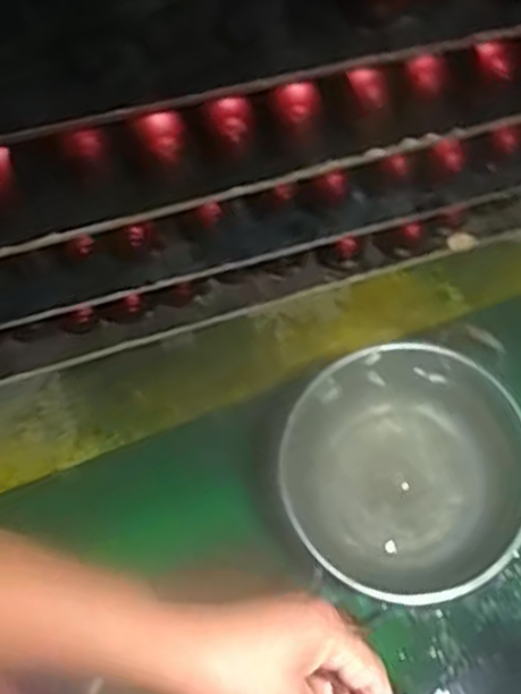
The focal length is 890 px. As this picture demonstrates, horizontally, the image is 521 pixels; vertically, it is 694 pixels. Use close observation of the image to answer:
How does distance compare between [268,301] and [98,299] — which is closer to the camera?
[98,299]

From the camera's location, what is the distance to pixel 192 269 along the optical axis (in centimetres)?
118.3

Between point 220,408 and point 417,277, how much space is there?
1.245ft

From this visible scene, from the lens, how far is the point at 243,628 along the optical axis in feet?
1.467

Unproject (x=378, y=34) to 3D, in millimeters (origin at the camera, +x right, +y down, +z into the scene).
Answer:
(122, -324, 896)

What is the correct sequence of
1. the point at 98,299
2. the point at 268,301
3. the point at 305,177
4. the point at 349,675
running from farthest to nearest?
the point at 268,301 > the point at 98,299 > the point at 305,177 > the point at 349,675

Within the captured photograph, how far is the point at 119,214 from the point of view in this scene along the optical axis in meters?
1.013

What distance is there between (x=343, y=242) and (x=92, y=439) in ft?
1.591

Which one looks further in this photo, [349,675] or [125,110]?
[125,110]

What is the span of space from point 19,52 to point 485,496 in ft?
2.756

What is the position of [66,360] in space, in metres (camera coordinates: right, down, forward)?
(-0.276, 0.015, 1.341)

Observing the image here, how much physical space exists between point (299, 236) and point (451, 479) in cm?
40.6

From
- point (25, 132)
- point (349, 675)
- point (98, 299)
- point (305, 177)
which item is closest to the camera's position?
point (349, 675)

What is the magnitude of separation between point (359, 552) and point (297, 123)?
23.19 inches

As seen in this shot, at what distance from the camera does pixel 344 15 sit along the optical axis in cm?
88.2

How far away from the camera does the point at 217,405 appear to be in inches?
56.30

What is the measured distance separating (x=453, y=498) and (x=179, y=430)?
43.0 cm

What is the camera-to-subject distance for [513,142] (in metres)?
1.113

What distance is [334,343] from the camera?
56.95 inches

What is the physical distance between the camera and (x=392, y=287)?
1448mm

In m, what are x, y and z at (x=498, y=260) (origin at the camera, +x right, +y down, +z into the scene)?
(0.402, -0.147, 1.462)

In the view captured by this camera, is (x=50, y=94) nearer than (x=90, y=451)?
Yes

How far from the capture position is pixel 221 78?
88.4cm
